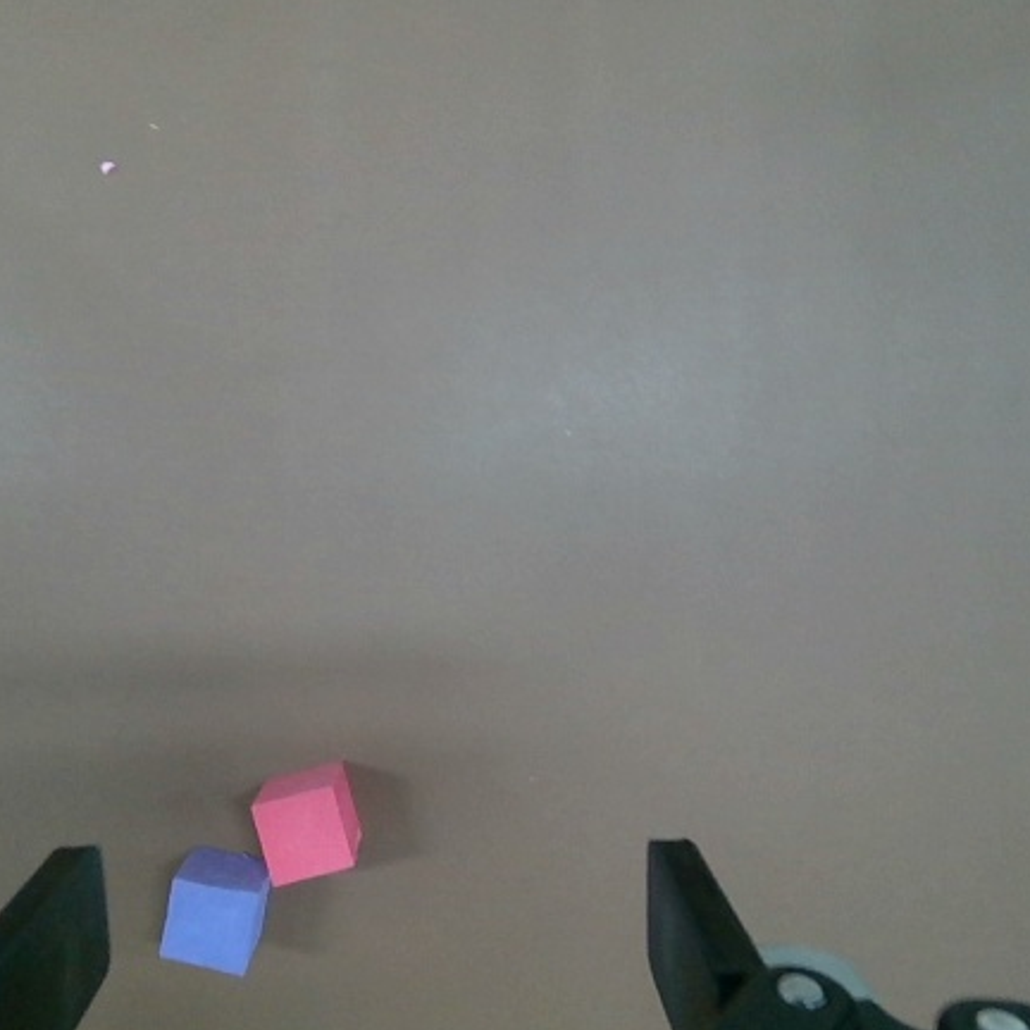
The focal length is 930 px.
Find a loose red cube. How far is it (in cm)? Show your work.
Pixel: (308, 823)
Opposite edges: (259, 836), (356, 812)
Size in pixels = √((356 − 259)² + (836 − 812)²) = 100 px
Real size ≈ 6.8 cm
Distance from the camera = focal length × real size / size in pixels = 930 × 6.8 / 100 = 63.2 cm
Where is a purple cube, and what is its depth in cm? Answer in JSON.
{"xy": [215, 909], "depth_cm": 63.2}
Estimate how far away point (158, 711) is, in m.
0.692
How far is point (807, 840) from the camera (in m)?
0.674
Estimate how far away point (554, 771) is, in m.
0.680
